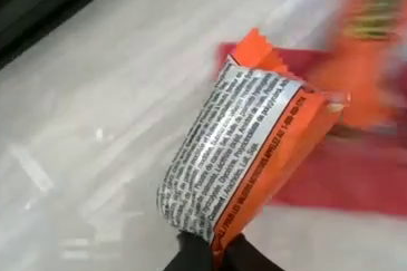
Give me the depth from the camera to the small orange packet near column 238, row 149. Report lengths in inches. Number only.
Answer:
3.7
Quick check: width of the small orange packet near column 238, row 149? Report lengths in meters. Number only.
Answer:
0.030
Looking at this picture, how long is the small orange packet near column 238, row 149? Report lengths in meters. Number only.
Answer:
0.052
